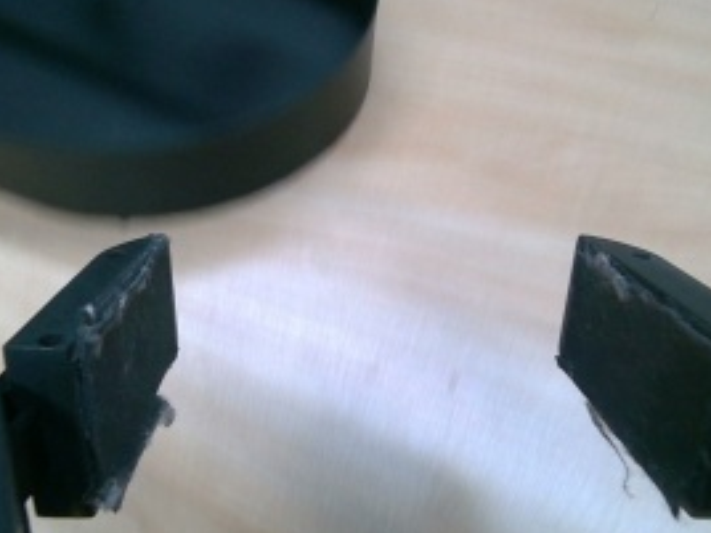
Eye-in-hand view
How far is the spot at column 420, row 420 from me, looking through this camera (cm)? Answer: 13.7 centimetres.
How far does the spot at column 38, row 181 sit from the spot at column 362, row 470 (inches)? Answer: It comes to 4.5 inches.
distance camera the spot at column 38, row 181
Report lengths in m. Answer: Roughly 0.153 metres from the viewpoint.
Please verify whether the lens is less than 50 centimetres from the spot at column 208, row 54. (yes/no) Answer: Yes.
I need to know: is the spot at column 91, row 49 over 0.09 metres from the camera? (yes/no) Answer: Yes.
